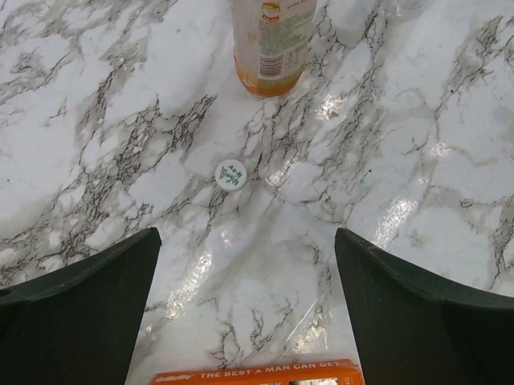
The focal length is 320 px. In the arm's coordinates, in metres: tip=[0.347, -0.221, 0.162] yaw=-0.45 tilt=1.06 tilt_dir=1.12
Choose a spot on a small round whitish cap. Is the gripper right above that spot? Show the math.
Small round whitish cap: pixel (230, 172)
Spot straight below the gripper: (253, 245)
Error right in the image ≈ -0.021 m
Error up in the image ≈ 0.066 m
Image right, in the arm's axes = (cos(yaw), sin(yaw)) = (cos(-0.45), sin(-0.45)) = (0.900, -0.435)
Image up, in the arm's axes = (-sin(yaw), cos(yaw)) = (0.435, 0.900)
Move = error right * image right + error up * image up = -0.021 * (0.900, -0.435) + 0.066 * (0.435, 0.900) = (0.010, 0.069) m
Goal = tip + move = (0.347, -0.221) + (0.010, 0.069) = (0.357, -0.152) m
Distance to move = sqrt(0.010^2 + 0.069^2) = 0.070 m
Lined up (within 0.02 m)? 0.070 >= 0.02, so no
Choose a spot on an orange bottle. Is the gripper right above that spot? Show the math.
Orange bottle: pixel (271, 30)
Spot straight below the gripper: (253, 245)
Error right in the image ≈ 0.015 m
Error up in the image ≈ 0.135 m
Image right, in the arm's axes = (cos(yaw), sin(yaw)) = (cos(-0.45), sin(-0.45)) = (0.900, -0.435)
Image up, in the arm's axes = (-sin(yaw), cos(yaw)) = (0.435, 0.900)
Move = error right * image right + error up * image up = 0.015 * (0.900, -0.435) + 0.135 * (0.435, 0.900) = (0.072, 0.115) m
Goal = tip + move = (0.347, -0.221) + (0.072, 0.115) = (0.419, -0.106) m
Distance to move = sqrt(0.072^2 + 0.115^2) = 0.136 m
Lined up (within 0.02 m)? 0.136 >= 0.02, so no
